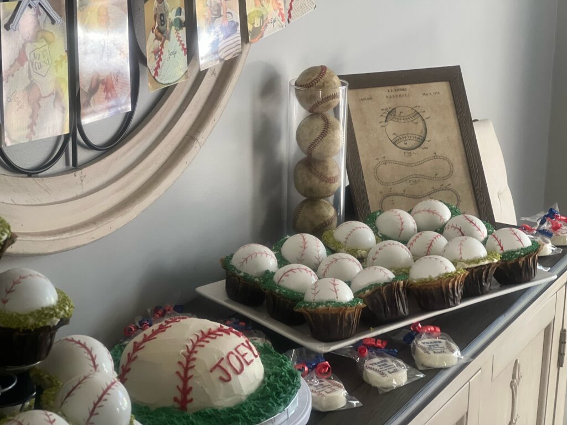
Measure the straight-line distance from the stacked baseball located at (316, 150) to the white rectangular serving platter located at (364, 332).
Around 1.1 ft, point to point.
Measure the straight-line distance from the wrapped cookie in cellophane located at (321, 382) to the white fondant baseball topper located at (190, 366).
Around 0.6 ft, point to point.
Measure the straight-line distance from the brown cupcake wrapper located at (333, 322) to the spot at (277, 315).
Around 0.3 ft, point to point.
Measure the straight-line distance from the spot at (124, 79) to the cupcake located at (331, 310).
Around 1.2 ft, point to point.
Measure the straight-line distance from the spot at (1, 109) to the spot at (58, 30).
Around 0.4 ft, point to point.
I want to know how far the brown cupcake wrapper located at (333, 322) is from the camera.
It's roughly 4.0 ft from the lens.
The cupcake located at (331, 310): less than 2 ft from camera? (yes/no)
No
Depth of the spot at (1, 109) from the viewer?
That's 3.5 ft.
